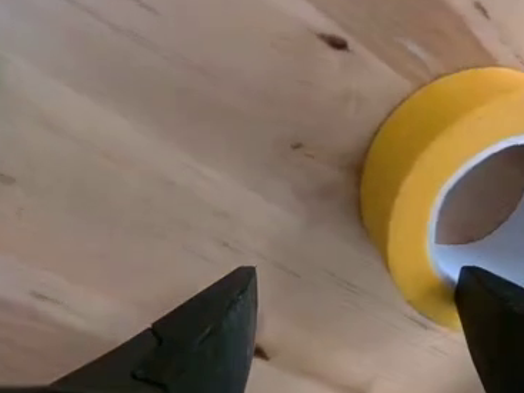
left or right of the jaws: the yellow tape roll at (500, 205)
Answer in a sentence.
For the yellow tape roll at (500, 205), it's right.

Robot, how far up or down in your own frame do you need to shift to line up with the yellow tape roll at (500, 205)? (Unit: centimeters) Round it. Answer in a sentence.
You need 1 cm up.

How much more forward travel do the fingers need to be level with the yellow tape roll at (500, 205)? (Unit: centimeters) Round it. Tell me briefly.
About 3 cm.

